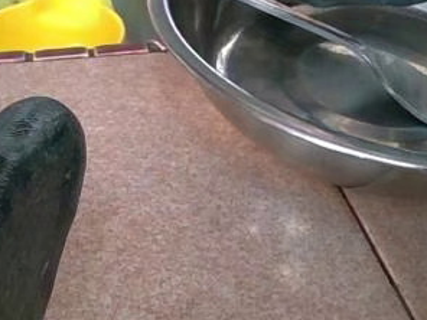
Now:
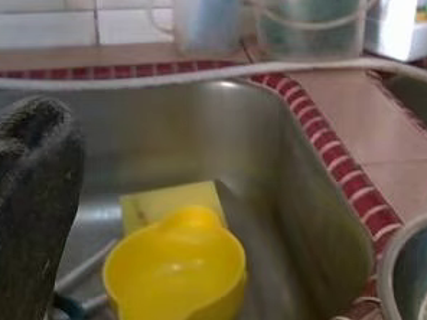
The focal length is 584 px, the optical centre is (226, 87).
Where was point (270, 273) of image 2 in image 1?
hidden
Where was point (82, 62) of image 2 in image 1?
out of view
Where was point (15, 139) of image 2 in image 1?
on the gripper
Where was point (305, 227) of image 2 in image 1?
out of view
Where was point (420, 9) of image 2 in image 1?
out of view
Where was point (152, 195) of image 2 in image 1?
out of view
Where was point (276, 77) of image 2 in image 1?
out of view
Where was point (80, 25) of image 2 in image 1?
out of view
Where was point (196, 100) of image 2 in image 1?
out of view
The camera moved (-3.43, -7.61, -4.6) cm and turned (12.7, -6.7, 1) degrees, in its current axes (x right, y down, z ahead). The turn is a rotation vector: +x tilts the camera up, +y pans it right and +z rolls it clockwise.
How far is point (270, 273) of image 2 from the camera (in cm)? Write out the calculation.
In image 1: hidden, so can't triangulate
Estimated depth ~ 47.6 cm
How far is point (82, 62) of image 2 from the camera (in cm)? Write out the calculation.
In image 1: out of view, so can't triangulate
Estimated depth ~ 55.2 cm
